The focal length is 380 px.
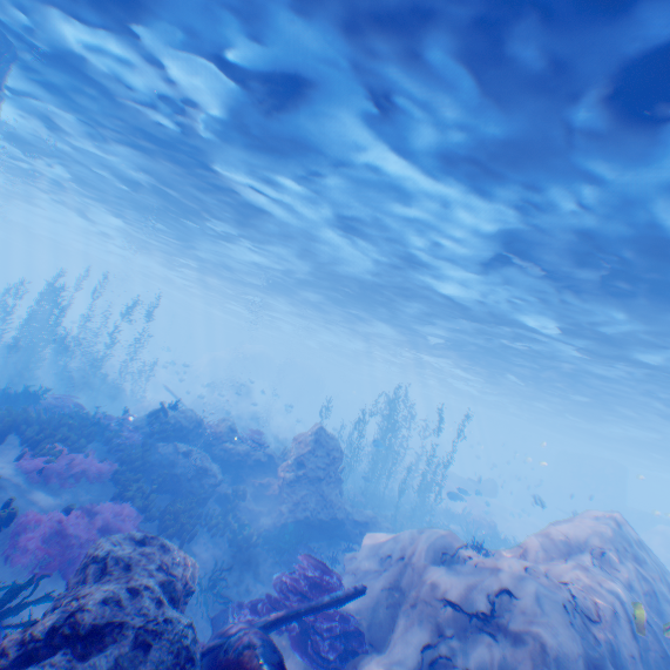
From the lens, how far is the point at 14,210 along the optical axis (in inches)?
1553

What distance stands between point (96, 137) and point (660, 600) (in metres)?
24.9

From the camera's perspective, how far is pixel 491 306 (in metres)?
18.4

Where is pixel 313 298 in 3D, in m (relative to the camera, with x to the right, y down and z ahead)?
(-1.68, -2.89, 29.50)

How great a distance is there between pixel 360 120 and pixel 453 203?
3.87 meters

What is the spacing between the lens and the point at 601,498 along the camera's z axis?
4294cm

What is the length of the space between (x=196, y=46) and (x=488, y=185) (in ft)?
27.2

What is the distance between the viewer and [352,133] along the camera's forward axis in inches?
401

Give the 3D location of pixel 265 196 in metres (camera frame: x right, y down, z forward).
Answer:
(-2.91, -5.81, 15.62)

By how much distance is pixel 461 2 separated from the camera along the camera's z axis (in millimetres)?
6261

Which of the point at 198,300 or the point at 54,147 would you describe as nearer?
the point at 54,147

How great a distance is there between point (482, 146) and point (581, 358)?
1651cm

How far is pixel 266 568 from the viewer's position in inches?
487

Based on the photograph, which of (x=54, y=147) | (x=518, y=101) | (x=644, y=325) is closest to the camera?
(x=518, y=101)

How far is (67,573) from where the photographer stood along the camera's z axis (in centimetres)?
818

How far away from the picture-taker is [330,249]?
18621 mm

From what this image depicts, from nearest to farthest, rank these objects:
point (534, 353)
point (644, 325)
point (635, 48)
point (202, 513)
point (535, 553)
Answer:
1. point (635, 48)
2. point (535, 553)
3. point (202, 513)
4. point (644, 325)
5. point (534, 353)

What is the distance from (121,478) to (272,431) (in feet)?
95.9

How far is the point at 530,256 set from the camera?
12.9 meters

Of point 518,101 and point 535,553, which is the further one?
point 535,553

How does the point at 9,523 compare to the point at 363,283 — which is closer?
the point at 9,523

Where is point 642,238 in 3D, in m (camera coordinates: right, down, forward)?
(8.26, -2.60, 10.14)

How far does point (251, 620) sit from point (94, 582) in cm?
276
